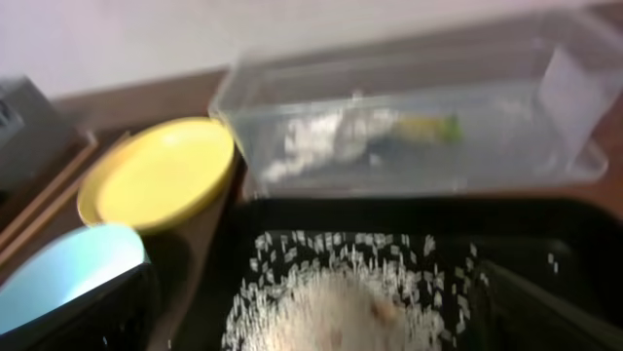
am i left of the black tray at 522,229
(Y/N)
Y.
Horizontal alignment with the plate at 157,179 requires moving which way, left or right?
Left.
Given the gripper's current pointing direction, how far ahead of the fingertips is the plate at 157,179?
26.9 centimeters.
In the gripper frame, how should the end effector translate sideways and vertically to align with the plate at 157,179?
Left by 18.5 centimeters, down by 9.3 centimeters.
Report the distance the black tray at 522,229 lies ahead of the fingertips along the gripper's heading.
12.4 centimeters.
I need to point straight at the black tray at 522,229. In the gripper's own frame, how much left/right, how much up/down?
Right by 15.8 centimeters, down by 6.3 centimeters.
